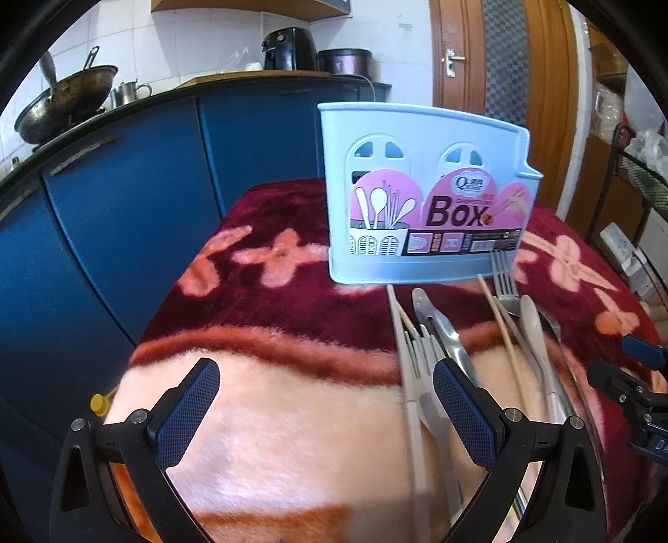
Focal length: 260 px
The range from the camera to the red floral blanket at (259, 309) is 7.4 in.
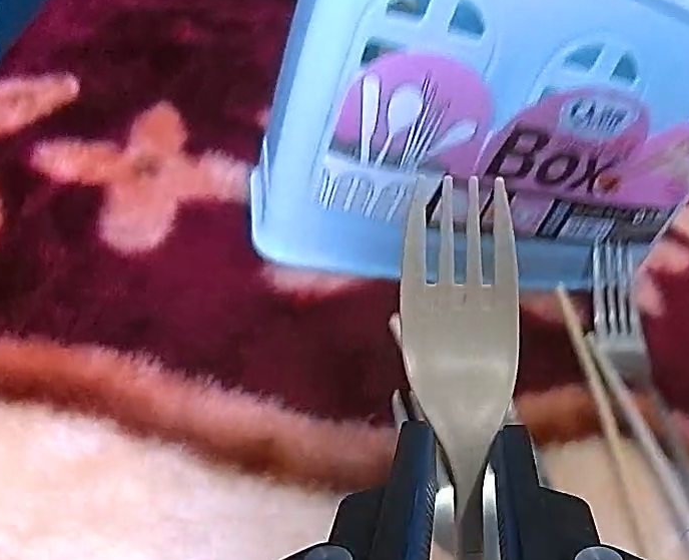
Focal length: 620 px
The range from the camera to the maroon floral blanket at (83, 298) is 7.6 in.
